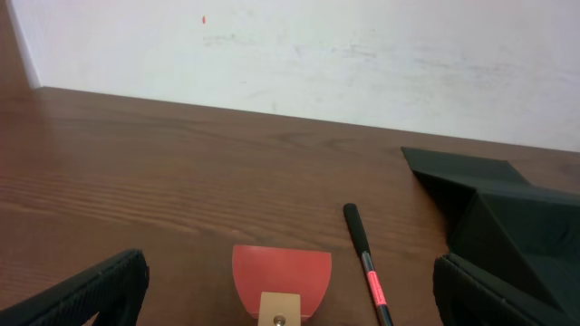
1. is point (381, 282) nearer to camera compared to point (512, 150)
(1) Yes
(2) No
1
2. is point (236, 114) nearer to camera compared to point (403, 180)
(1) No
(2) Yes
1
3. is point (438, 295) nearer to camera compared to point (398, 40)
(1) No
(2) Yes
2
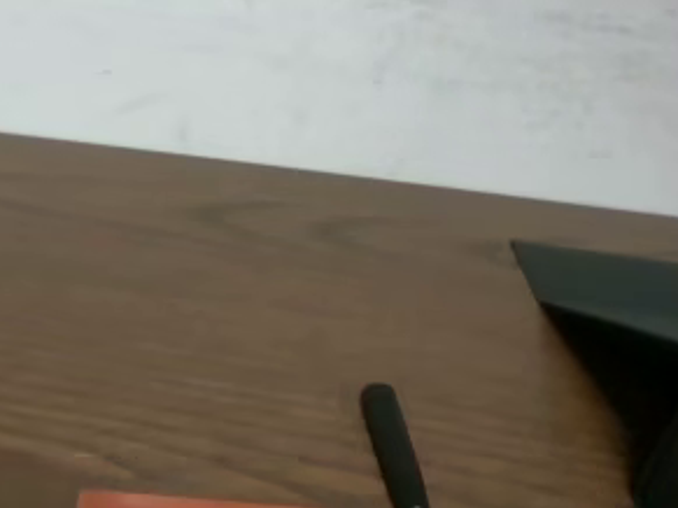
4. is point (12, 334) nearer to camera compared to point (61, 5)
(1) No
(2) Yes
2
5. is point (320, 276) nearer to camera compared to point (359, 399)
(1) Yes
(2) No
2
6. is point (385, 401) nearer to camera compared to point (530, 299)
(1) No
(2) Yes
2
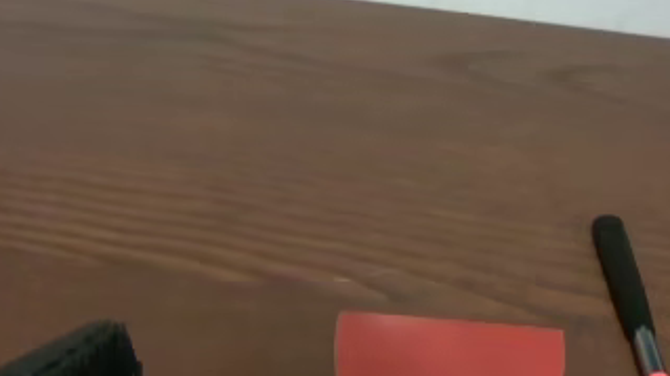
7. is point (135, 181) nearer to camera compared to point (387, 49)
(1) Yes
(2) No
1
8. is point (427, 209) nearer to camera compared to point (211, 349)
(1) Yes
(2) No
2
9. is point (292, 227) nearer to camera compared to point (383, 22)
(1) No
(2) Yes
2
